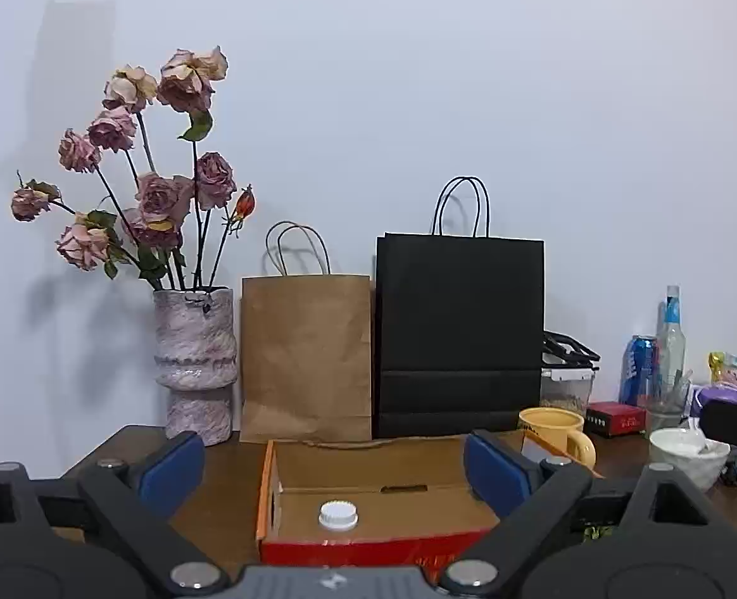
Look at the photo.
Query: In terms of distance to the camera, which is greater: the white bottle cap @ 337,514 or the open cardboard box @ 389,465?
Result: The open cardboard box.
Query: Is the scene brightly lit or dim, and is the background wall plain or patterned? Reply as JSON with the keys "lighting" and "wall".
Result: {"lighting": "dim", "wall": "plain"}
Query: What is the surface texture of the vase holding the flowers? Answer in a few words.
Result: Rough and uneven, with mottled colouring
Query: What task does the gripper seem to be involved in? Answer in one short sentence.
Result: It seems to be placing a white cap into an open box or picking it out.
